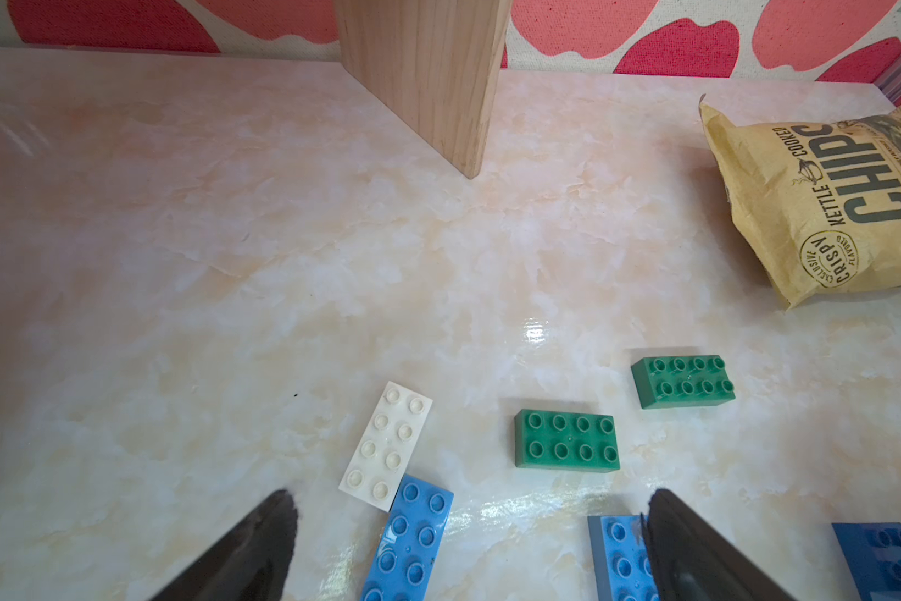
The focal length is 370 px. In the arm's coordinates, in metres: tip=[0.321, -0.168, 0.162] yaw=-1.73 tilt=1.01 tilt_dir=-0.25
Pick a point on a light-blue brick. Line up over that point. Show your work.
Light-blue brick: pixel (407, 553)
Going straight down, the gripper lands at: (442, 518)
Error right in the image ≈ -0.018 m
Error up in the image ≈ -0.015 m
Image right, in the arm's axes = (cos(yaw), sin(yaw)) = (cos(-1.73), sin(-1.73)) = (-0.159, -0.987)
Image up, in the arm's axes = (-sin(yaw), cos(yaw)) = (0.987, -0.159)
Move = error right × image right + error up × image up = -0.018 × (-0.159, -0.987) + (-0.015) × (0.987, -0.159) = (-0.012, 0.020) m
New position = tip + move = (0.321, -0.168) + (-0.012, 0.020) = (0.309, -0.148) m
Length of the move = √((-0.012)² + 0.020²) = 0.023 m
Lined up to begin with (within 0.02 m)? 0.023 ≥ 0.02, so no
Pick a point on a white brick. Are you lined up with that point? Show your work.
White brick: pixel (387, 446)
Going straight down, the gripper lands at: (442, 518)
Error right in the image ≈ -0.034 m
Error up in the image ≈ 0.036 m
Image right, in the arm's axes = (cos(yaw), sin(yaw)) = (cos(-1.73), sin(-1.73)) = (-0.159, -0.987)
Image up, in the arm's axes = (-sin(yaw), cos(yaw)) = (0.987, -0.159)
Move = error right × image right + error up × image up = -0.034 × (-0.159, -0.987) + 0.036 × (0.987, -0.159) = (0.041, 0.028) m
New position = tip + move = (0.321, -0.168) + (0.041, 0.028) = (0.362, -0.140) m
Length of the move = √(0.041² + 0.028²) = 0.050 m
Lined up (within 0.02 m)? 0.050 ≥ 0.02, so no
